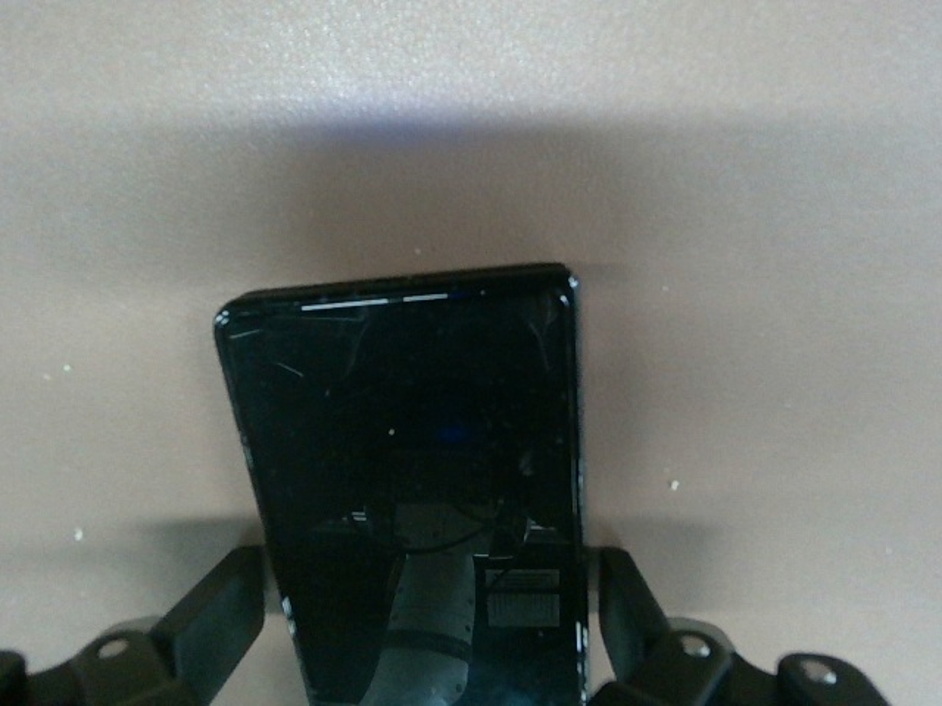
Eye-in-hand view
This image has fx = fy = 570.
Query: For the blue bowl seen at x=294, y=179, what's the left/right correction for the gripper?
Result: I can't tell, because I don't see any blue bowl.
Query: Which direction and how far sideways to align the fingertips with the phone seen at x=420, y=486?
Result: Roughly 0.1 centimeters left.
